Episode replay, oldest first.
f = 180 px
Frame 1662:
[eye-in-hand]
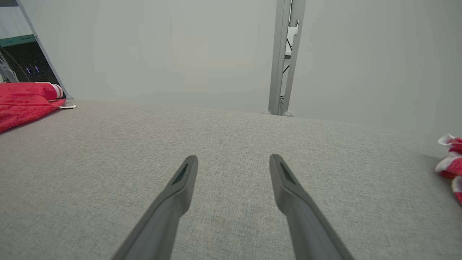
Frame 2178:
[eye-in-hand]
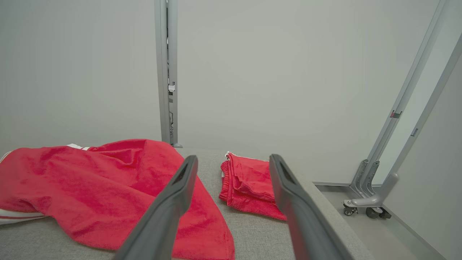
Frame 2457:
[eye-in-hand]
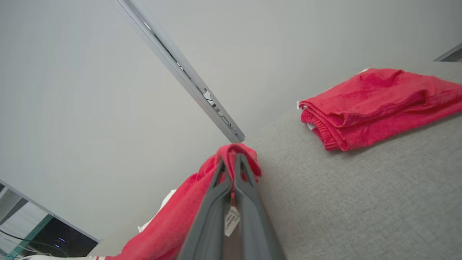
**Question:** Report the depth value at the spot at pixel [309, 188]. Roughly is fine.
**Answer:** Approximately 9 in

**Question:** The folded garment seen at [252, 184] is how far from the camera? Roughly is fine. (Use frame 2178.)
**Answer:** Approximately 12 in

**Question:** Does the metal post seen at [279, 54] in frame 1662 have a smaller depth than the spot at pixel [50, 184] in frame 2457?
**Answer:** Yes

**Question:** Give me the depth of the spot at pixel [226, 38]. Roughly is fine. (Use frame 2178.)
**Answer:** Approximately 25 in

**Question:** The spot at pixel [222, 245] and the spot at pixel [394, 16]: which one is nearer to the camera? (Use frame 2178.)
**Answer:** The spot at pixel [222, 245]

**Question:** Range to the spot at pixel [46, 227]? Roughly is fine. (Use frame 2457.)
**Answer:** Approximately 57 in

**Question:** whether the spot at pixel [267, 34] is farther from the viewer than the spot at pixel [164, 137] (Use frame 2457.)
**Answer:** No

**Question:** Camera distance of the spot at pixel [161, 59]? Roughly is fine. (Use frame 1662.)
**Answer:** Approximately 25 in

